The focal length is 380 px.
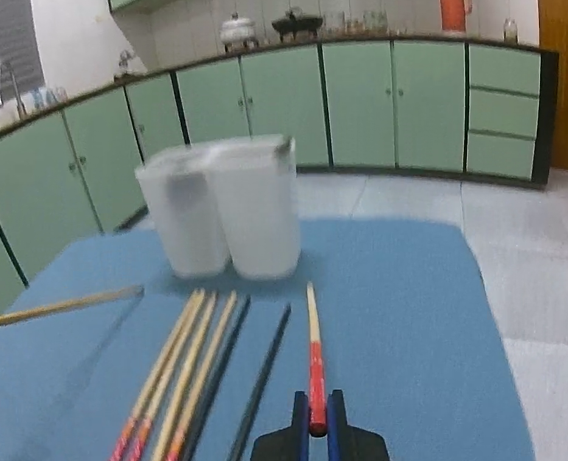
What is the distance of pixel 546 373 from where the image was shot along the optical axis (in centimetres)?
72.1

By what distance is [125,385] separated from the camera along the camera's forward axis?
269 millimetres

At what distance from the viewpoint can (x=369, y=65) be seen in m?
1.75

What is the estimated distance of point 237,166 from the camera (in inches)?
12.21

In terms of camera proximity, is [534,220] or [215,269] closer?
[215,269]

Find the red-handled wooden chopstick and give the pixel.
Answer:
(315, 348)

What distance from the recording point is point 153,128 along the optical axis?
6.738 feet

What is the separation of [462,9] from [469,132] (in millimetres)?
668

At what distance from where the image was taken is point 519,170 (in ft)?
5.48

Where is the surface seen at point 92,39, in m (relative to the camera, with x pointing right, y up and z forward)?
(-1.306, 1.371, 2.076)

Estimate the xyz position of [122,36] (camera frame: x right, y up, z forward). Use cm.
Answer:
(-119.3, 149.1, 232.2)

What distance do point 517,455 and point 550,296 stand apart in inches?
42.24

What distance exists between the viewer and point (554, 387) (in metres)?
0.68

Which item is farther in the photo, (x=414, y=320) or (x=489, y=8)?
(x=489, y=8)

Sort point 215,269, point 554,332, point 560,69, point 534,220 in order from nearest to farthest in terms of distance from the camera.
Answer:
1. point 215,269
2. point 554,332
3. point 534,220
4. point 560,69

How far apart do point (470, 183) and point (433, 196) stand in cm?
30.9

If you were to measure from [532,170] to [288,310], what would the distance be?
74.25 inches

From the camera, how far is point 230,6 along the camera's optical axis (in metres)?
2.33
